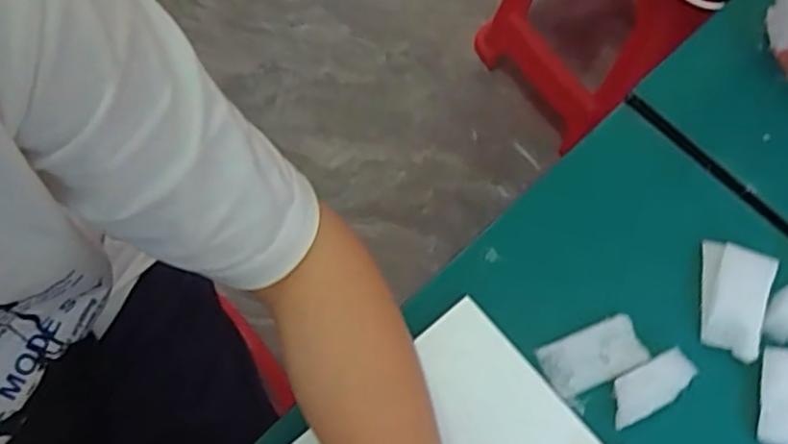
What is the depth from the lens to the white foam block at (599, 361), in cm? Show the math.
Edge pixels: (545, 377), (636, 336)
Actual span parallel to the image plane: about 5.5 cm
Apparent span = sqrt((636 - 545)^2 + (377 - 336)^2) = 100 px
Focal length: about 680 px
Distance = focal length * actual span / apparent span = 680 * 5.5 / 100 = 37.4 cm
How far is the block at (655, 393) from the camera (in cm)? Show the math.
Edge pixels: (614, 418), (697, 371)
Actual span parallel to the image plane: about 5.0 cm
Apparent span = sqrt((697 - 614)^2 + (418 - 371)^2) = 95 px
Distance = focal length * actual span / apparent span = 680 * 5.0 / 95 = 35.8 cm
